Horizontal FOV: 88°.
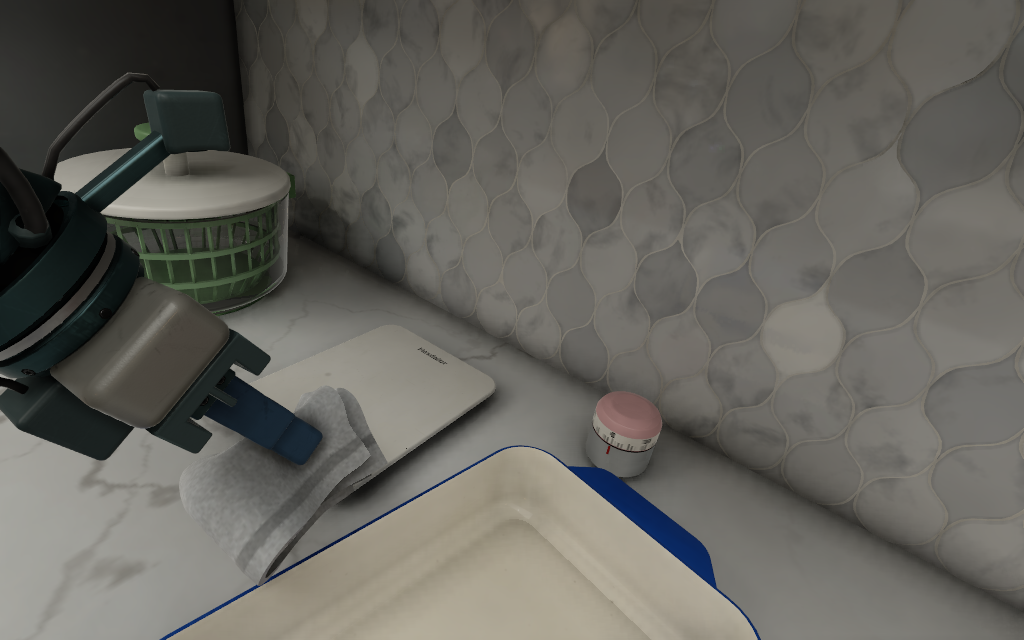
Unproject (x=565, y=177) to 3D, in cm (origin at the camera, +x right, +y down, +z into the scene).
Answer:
(5.5, -14.7, 54.7)

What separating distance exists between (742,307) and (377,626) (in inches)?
15.38

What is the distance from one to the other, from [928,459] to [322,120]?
0.787m

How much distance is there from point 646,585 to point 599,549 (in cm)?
4.1

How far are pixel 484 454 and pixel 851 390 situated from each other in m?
0.326

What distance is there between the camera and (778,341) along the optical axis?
475 millimetres

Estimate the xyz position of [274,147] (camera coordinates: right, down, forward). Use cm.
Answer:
(-37.2, -27.0, 82.9)

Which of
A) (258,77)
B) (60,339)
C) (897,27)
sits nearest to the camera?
(60,339)

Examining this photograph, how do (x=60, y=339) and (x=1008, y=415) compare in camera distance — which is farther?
(x=1008, y=415)

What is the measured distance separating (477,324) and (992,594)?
1.831 ft

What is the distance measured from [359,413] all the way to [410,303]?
1.329 ft

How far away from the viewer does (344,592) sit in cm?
34.2

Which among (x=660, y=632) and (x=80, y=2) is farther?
(x=80, y=2)

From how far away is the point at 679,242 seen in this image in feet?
1.639

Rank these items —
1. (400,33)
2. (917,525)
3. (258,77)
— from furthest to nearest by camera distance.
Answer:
(258,77) > (400,33) > (917,525)

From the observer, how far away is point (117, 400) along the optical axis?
179 mm

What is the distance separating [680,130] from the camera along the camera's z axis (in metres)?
0.465

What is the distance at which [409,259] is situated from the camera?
2.393 ft

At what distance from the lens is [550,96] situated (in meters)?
0.527

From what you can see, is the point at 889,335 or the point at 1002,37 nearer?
the point at 1002,37

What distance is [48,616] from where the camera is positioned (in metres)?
0.323

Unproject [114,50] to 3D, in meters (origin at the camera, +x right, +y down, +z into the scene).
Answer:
(-0.517, -0.351, 0.689)

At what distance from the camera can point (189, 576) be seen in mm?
356
